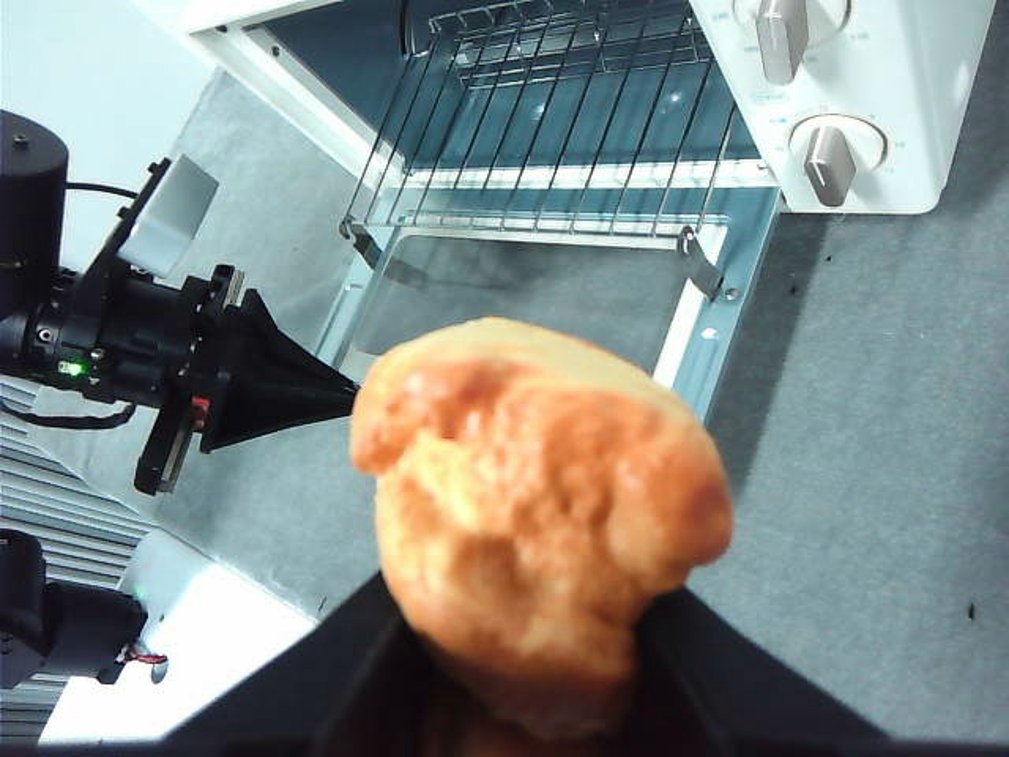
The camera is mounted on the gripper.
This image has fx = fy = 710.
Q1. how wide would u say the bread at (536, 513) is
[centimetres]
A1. 4.3 cm

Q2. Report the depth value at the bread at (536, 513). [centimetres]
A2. 7.9 cm

